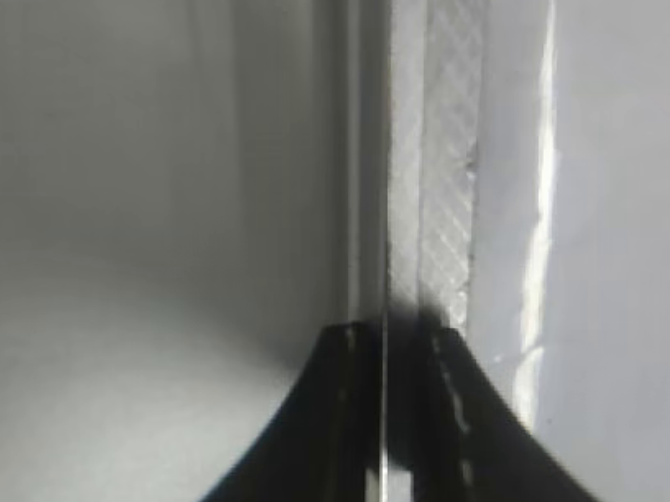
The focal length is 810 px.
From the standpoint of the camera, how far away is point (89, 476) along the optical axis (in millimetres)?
122

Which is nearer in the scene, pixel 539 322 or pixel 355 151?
pixel 355 151

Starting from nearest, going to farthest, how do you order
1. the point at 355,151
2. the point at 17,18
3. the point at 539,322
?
the point at 17,18 → the point at 355,151 → the point at 539,322

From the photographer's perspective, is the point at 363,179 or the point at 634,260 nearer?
the point at 363,179

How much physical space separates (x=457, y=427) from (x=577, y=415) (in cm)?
6.7

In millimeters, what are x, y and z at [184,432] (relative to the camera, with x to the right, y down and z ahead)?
(-22, 27, 125)

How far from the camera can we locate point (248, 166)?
0.11m

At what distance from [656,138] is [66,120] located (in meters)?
0.09

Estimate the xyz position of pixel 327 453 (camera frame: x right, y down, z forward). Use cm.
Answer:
(-0.1, 2.1, 8.7)

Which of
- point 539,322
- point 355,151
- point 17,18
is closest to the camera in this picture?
point 17,18

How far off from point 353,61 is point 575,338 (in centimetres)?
6.5

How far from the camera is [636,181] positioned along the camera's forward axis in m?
0.13

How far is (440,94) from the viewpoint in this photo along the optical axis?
0.11 metres

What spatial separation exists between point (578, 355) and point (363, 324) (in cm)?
4.2

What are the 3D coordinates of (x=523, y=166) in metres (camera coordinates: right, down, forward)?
(0.029, -0.013, 0.123)

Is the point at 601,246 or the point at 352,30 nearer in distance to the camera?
the point at 352,30

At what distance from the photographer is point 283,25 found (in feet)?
0.34

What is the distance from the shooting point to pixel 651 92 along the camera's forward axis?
0.13 m

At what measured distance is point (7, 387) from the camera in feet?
0.37

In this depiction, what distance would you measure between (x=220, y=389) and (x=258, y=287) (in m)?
0.02

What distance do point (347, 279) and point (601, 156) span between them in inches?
1.78

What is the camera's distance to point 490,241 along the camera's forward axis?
12.7cm

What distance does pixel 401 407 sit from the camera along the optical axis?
12.9 cm
